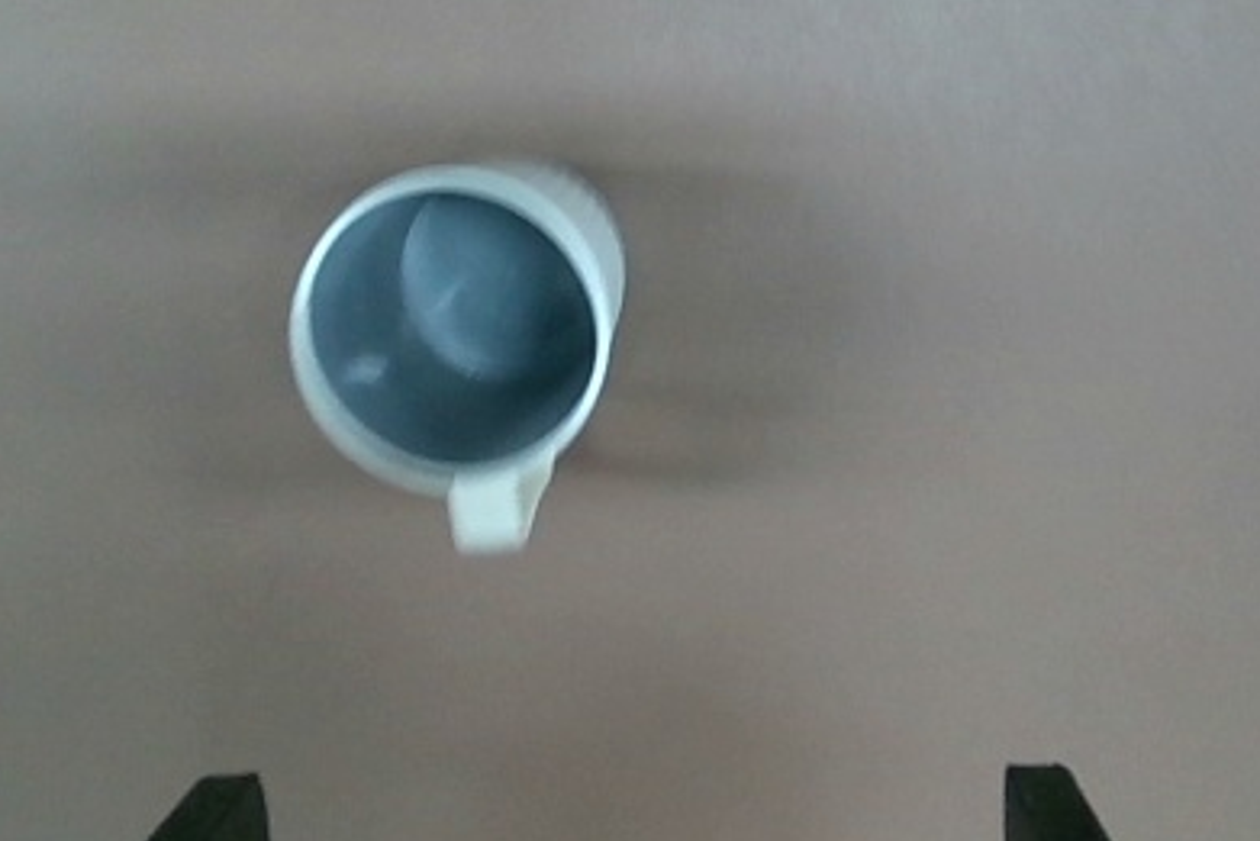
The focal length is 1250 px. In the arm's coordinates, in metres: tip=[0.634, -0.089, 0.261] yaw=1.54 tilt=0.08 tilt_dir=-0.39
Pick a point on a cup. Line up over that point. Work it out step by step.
Cup: pixel (459, 336)
Spot straight below the gripper: (702, 366)
Offset right in the picture ~ -0.081 m
Offset up in the picture ~ 0.010 m
Picture right, in the arm's axes = (cos(yaw), sin(yaw)) = (cos(1.54), sin(1.54)) = (0.031, 1.000)
Picture up, in the arm's axes = (-sin(yaw), cos(yaw)) = (-1.000, 0.031)
Move = offset right * picture right + offset up * picture up = -0.081 * (0.031, 1.000) + 0.010 * (-1.000, 0.031) = (-0.013, -0.081) m
New position = tip + move = (0.634, -0.089) + (-0.013, -0.081) = (0.621, -0.170) m
Length of the move = sqrt((-0.013)**2 + (-0.081)**2) = 0.082 m
Lined up before the move (within 0.02 m)? 0.082 >= 0.02, so no
